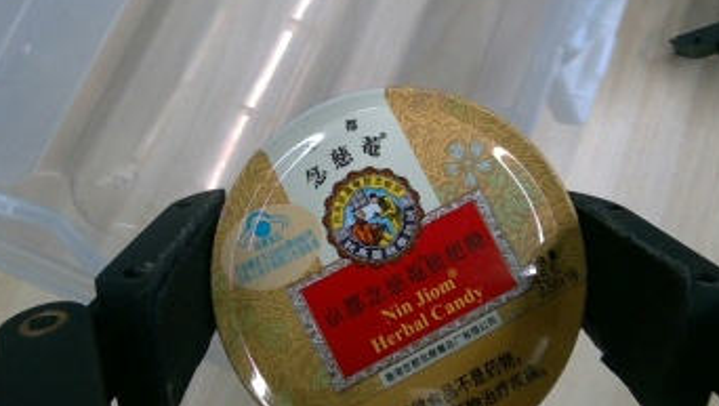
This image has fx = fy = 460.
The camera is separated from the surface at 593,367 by 230 mm.
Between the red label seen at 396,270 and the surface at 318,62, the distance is 189 mm.
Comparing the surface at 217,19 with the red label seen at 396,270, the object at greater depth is the surface at 217,19.
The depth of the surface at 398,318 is 81 mm.
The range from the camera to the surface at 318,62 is 246 mm.
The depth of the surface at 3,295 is 221 mm.
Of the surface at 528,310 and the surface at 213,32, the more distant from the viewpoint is the surface at 213,32.
